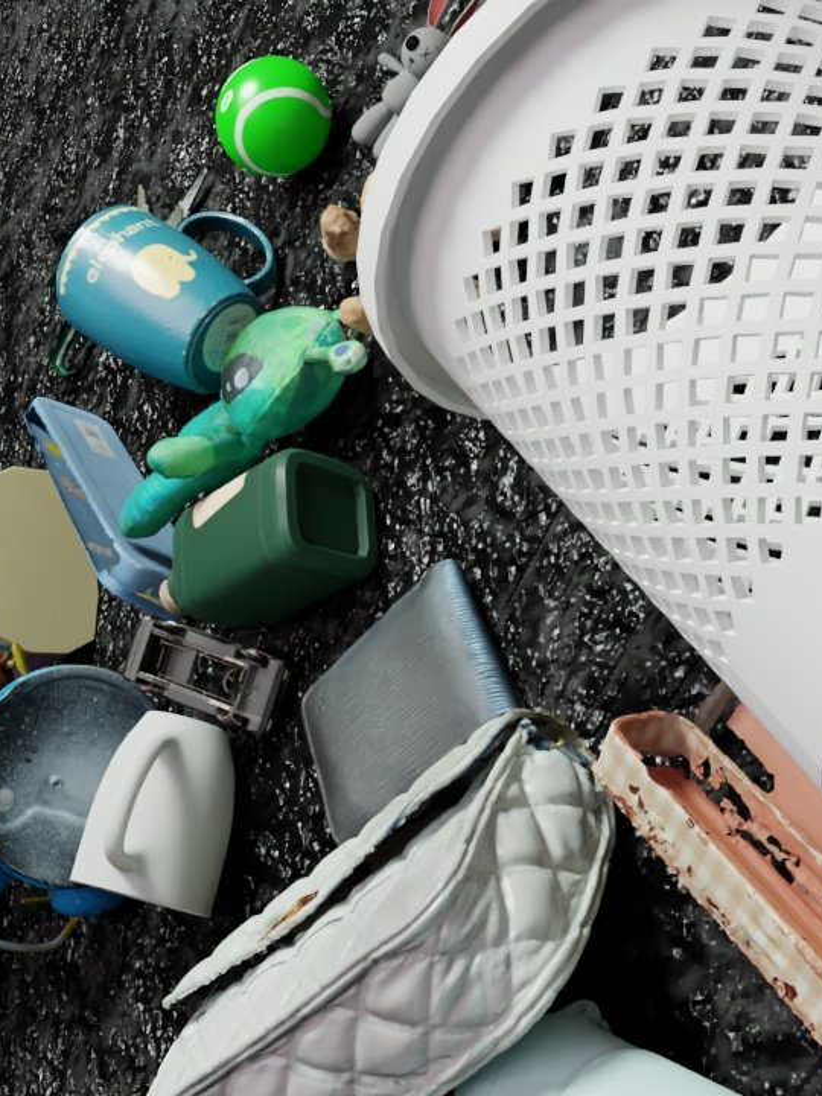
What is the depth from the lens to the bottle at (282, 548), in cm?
70.0
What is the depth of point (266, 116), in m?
0.76
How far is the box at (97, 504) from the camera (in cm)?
84.1
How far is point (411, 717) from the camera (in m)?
0.59
